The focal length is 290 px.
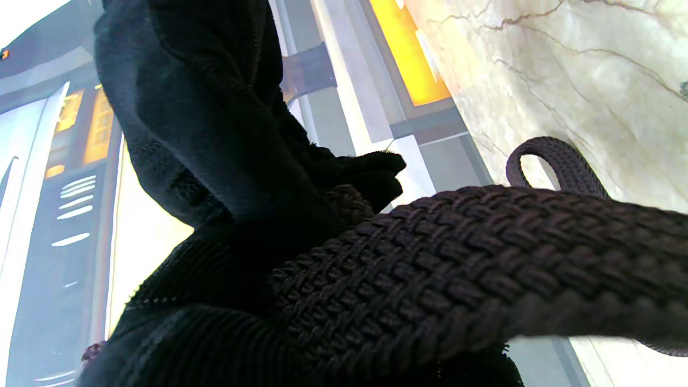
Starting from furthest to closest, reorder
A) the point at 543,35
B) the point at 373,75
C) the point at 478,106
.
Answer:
the point at 373,75
the point at 478,106
the point at 543,35

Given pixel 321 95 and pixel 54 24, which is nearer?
pixel 321 95

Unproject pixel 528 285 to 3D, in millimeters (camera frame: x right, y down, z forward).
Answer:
(31, 13, 47)

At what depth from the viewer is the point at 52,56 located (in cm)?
80.1

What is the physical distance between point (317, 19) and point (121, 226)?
556mm

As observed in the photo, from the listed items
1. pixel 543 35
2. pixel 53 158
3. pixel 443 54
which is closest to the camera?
pixel 543 35

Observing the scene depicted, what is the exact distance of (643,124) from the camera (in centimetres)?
16.4

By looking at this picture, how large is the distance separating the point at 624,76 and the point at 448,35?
0.993ft

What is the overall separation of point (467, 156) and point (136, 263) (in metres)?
0.572

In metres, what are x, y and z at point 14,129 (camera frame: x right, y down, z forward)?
(-0.794, -0.183, 0.711)

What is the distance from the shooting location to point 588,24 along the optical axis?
0.582 feet

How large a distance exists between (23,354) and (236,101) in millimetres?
696

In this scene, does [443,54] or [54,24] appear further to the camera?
[54,24]

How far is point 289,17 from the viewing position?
632 millimetres

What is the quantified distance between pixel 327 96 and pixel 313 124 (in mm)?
64

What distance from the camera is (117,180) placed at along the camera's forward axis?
1.873 feet

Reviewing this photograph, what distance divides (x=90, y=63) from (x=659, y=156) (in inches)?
41.73

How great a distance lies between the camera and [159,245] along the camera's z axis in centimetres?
49.6

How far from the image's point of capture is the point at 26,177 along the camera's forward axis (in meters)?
0.634

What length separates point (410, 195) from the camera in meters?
0.451

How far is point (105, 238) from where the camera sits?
52.4 centimetres

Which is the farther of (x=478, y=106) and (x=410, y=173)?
(x=410, y=173)

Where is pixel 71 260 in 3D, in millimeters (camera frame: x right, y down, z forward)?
(-477, 102, 523)
